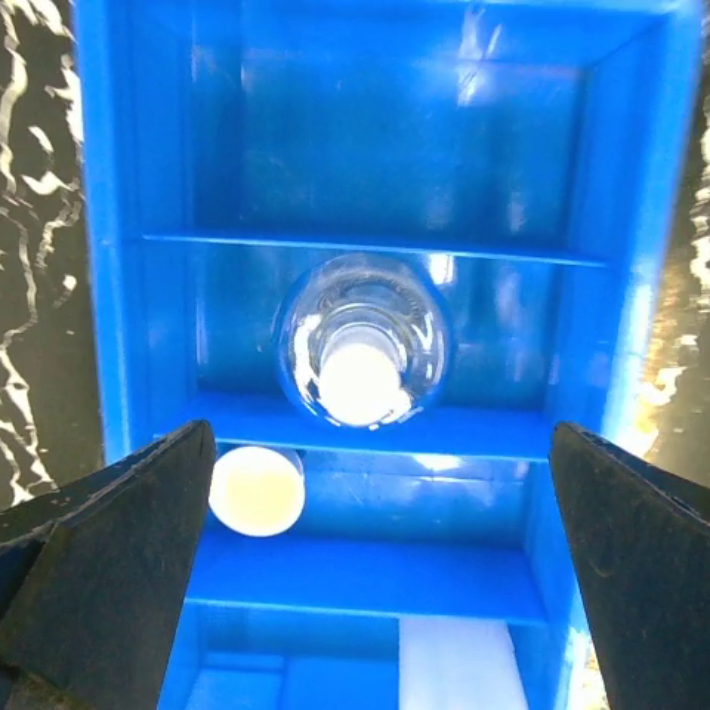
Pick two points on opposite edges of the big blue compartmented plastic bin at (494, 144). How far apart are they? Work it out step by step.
Real span ~ 19.7 cm
Edges: (99, 355), (642, 355)
Apparent span = 642 - 99 = 543 px
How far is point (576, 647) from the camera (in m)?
0.245
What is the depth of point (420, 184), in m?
0.271
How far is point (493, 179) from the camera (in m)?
0.270
